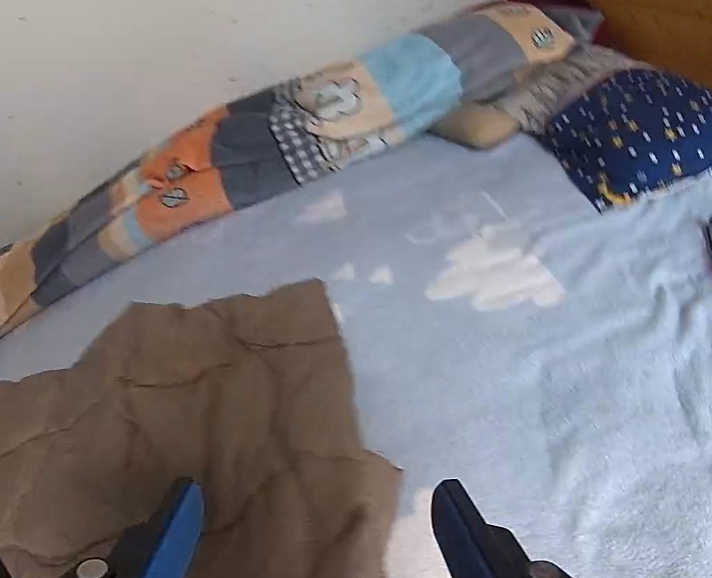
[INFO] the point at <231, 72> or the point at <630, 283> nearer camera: The point at <630, 283>
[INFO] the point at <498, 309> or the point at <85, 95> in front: The point at <498, 309>
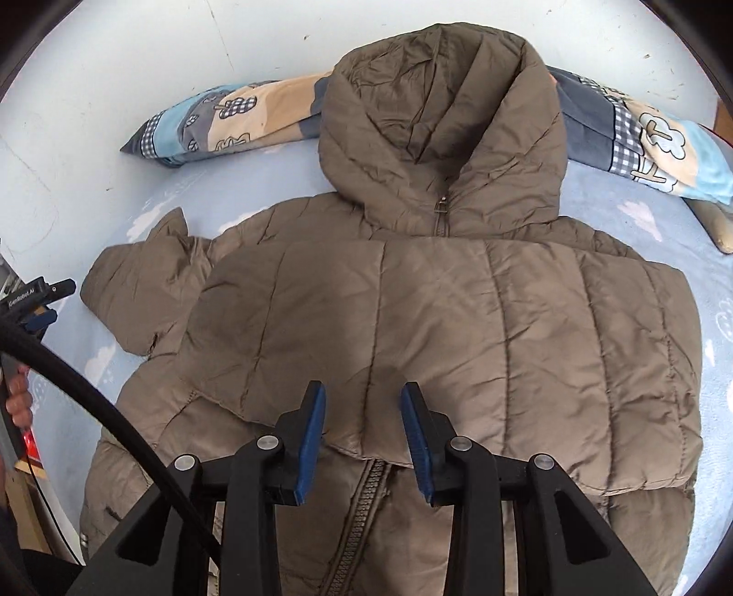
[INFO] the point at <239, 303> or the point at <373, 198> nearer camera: The point at <239, 303>
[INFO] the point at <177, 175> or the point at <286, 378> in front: The point at <286, 378>
